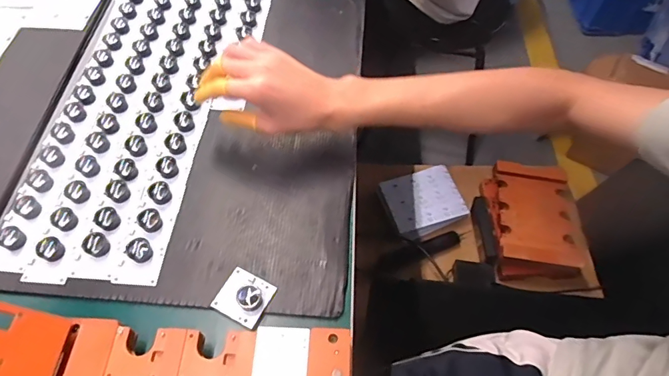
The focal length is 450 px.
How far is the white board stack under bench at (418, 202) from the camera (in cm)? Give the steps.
Endpoints: (391, 217), (456, 186)
Real span ≈ 17.4 cm
Apparent span = √((456 - 391)² + (217 - 186)²) = 72 px
Distance from the camera = focal length · real span / apparent span = 450 · 17.4 / 72 = 108.7 cm
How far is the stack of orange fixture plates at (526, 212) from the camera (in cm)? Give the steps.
Endpoints: (513, 162), (513, 280)
Real span ≈ 27.1 cm
Apparent span = 280 - 162 = 118 px
Distance from the camera = focal length · real span / apparent span = 450 · 27.1 / 118 = 103.3 cm
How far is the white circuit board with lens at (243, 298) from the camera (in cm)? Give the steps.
Endpoints: (257, 276), (231, 319)
Real span ≈ 4.7 cm
Apparent span = √((257 - 231)² + (319 - 276)²) = 50 px
Distance from the camera = focal length · real span / apparent span = 450 · 4.7 / 50 = 42.3 cm
